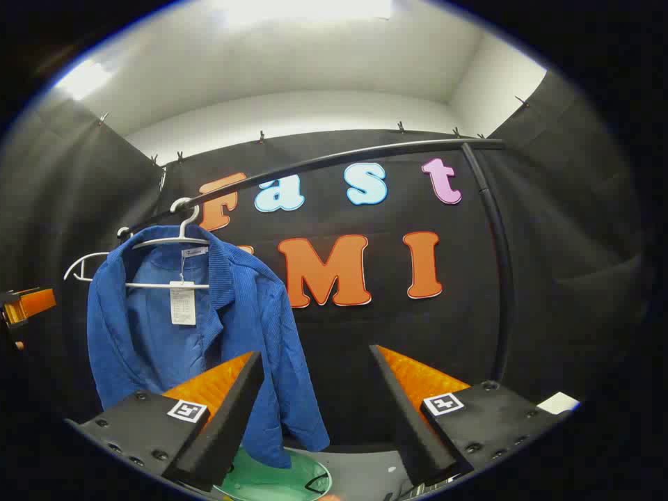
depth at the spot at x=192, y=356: 32.7 cm
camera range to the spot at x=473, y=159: 21.1 cm
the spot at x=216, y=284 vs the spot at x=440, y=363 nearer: The spot at x=216, y=284
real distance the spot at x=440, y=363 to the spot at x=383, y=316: 40.5 cm
